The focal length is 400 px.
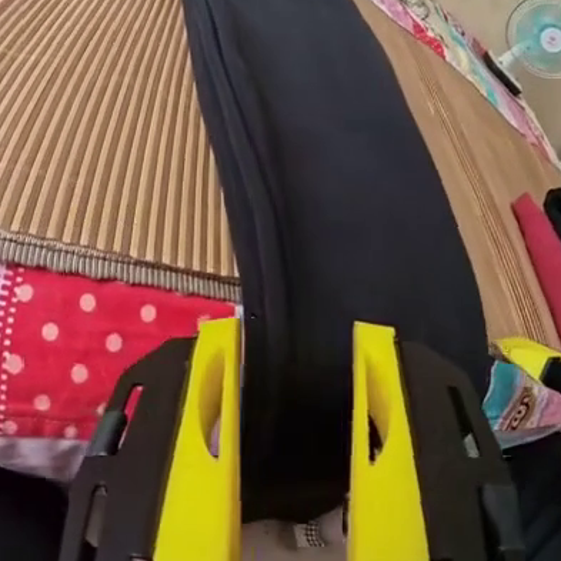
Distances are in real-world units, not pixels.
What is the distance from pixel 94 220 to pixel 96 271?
34 mm

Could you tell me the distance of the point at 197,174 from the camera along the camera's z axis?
289 millimetres

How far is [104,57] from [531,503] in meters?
0.792

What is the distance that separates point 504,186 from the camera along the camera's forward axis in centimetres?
81.9

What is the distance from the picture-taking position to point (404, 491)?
0.069 metres

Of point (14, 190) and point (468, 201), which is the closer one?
point (14, 190)

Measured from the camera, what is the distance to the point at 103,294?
21.3 cm

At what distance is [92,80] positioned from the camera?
28.0 centimetres

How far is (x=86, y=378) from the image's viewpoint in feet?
0.653

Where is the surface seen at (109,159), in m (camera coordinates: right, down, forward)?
(-0.114, -0.083, 0.253)

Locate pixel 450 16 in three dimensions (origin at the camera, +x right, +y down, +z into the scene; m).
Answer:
(0.814, -1.345, 1.694)

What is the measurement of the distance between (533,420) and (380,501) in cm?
62.4

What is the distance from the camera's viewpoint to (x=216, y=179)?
0.973ft

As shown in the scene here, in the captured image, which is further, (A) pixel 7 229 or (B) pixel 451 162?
(B) pixel 451 162

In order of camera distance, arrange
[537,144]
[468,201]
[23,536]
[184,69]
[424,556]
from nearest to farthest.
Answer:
[424,556], [23,536], [184,69], [468,201], [537,144]

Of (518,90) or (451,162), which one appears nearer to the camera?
(451,162)

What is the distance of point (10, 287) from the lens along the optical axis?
188 millimetres

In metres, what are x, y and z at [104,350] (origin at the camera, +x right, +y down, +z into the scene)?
(-0.096, 0.036, 0.206)

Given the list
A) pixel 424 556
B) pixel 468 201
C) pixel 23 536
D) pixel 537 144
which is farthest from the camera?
pixel 537 144

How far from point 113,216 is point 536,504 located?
2.261 ft

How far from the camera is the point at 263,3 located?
44.0 cm

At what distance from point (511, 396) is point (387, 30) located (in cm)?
87.3

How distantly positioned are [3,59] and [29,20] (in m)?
0.066
